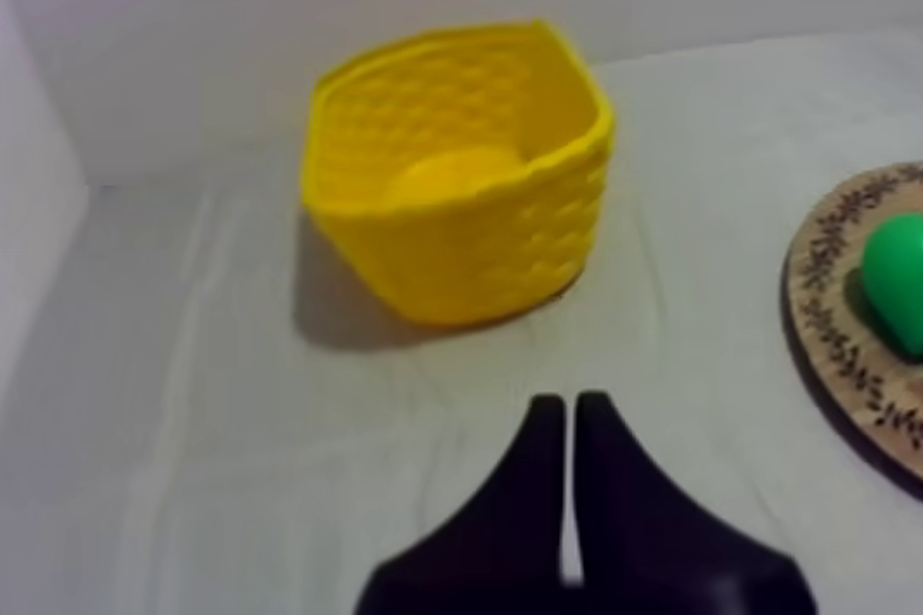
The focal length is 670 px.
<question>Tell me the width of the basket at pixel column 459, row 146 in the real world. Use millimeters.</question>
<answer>183 millimeters</answer>
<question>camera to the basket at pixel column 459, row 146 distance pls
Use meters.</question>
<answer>0.569 meters</answer>
